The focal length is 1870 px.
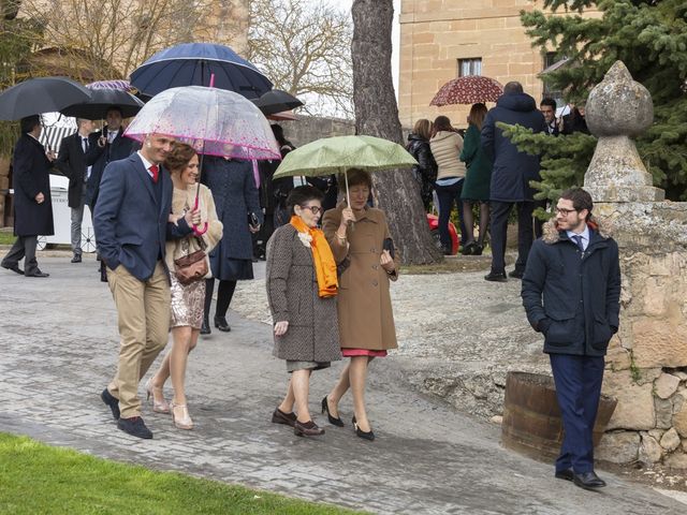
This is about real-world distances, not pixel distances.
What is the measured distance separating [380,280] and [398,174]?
10553 millimetres

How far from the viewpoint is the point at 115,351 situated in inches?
583

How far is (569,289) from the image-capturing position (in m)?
11.9

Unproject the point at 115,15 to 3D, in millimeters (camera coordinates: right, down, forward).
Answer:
(-4921, -5222, 40430)

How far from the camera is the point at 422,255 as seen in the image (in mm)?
22520

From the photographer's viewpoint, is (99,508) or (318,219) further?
(318,219)

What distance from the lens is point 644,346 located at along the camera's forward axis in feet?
45.5

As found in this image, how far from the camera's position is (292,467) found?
10784mm

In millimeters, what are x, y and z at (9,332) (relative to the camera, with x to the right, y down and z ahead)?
(-2761, 616, 15476)

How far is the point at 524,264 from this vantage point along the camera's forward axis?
19.8m

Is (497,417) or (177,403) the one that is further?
(497,417)

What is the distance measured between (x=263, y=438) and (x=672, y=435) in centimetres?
375

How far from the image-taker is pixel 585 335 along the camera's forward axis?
11801 millimetres

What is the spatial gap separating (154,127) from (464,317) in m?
6.26

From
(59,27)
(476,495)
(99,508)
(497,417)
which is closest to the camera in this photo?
(99,508)

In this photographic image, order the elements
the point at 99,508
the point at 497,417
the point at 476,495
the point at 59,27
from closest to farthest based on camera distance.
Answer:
the point at 99,508, the point at 476,495, the point at 497,417, the point at 59,27

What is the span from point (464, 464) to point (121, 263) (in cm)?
264

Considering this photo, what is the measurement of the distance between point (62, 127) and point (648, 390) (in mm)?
22969

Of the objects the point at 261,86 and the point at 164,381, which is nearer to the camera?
the point at 164,381

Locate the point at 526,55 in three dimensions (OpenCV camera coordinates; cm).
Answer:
(495, -547, 5071)

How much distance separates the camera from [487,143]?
19.9 metres

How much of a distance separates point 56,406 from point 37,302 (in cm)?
599

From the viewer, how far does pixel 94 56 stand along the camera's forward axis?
131 feet
